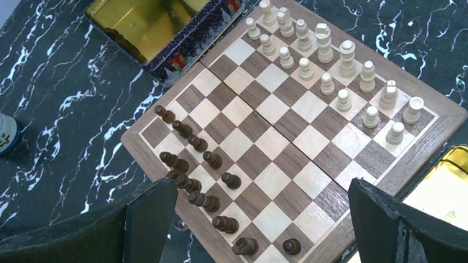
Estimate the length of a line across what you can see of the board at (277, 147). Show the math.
Physical span ~ 28.4 cm
Edges: (194, 233), (372, 50)
Span in pixels = sqrt((372 - 194)**2 + (233 - 50)**2) = 255 px
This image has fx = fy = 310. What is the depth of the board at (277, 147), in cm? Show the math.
Depth = focal length * physical span / span in pixels = 310 * 28.4 / 255 = 34.5 cm
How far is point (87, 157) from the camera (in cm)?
42.8
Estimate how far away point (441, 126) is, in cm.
30.9
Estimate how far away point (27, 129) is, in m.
0.471
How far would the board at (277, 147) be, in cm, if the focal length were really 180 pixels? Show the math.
Depth = focal length * physical span / span in pixels = 180 * 28.4 / 255 = 20.0 cm
